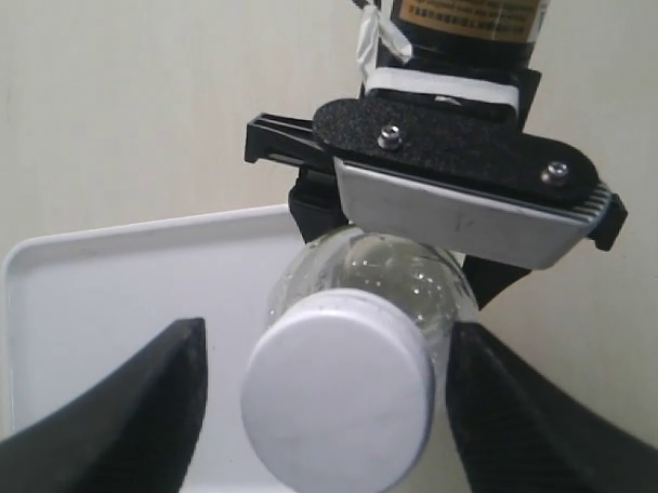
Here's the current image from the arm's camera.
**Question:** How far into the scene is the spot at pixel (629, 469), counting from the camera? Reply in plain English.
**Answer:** Approximately 6.8 centimetres.

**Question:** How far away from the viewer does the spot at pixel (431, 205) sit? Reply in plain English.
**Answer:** The depth is 15.2 centimetres.

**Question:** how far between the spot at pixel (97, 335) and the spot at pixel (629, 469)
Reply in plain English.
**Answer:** approx 38.0 centimetres

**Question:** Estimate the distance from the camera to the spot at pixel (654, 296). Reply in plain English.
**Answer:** 30.3 centimetres.

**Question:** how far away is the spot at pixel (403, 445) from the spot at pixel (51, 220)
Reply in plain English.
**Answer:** That's roughly 37.6 centimetres.

